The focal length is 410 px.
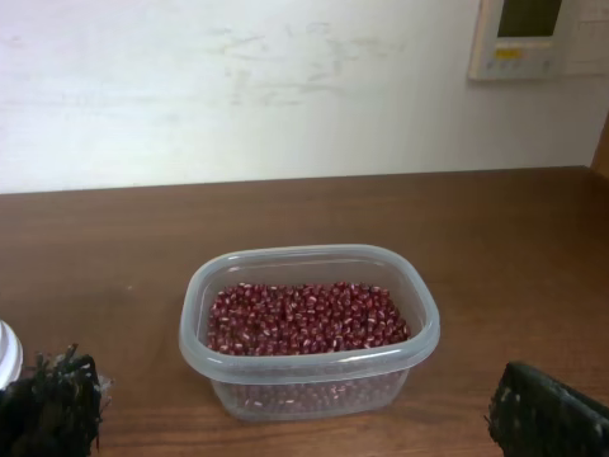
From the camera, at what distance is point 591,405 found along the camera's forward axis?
0.070 metres

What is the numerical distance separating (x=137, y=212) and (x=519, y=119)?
57.8 cm

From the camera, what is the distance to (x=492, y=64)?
0.573 metres

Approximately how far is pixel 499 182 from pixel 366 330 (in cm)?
44.9

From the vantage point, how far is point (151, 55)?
0.528 m

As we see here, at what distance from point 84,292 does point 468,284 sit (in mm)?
374

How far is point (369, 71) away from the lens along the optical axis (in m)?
0.572

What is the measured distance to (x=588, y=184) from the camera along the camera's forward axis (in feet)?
2.040

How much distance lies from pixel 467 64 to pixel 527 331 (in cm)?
39.9

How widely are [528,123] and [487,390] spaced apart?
19.36 inches

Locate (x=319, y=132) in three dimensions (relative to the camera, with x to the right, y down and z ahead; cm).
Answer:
(2.1, -14.1, 60.5)

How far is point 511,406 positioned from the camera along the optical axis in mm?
89

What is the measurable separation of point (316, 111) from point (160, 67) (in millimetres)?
217

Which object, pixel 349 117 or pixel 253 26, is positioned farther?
pixel 349 117

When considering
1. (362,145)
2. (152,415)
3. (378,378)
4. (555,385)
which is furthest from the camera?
(362,145)

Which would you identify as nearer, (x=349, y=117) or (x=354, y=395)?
(x=354, y=395)

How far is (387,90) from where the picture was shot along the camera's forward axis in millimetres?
588

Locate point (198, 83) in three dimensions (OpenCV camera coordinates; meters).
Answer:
(-0.142, -0.195, 0.551)

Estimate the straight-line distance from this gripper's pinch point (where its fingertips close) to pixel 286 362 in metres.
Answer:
0.135

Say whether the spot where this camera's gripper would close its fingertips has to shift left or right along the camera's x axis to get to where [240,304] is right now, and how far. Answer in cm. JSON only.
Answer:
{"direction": "left", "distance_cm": 4.6}

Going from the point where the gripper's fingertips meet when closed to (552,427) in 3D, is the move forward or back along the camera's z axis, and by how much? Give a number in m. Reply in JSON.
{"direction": "back", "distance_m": 0.020}

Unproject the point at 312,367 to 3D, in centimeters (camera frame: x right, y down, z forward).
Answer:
(0.5, 7.6, 22.4)

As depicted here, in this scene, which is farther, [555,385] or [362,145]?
[362,145]

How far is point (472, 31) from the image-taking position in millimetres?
561

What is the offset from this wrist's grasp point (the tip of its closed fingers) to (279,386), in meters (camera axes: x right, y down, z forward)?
(-0.014, 0.059, 0.148)

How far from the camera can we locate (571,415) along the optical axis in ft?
0.229

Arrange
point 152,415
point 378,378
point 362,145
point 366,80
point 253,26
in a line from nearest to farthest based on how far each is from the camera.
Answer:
1. point 378,378
2. point 152,415
3. point 253,26
4. point 366,80
5. point 362,145
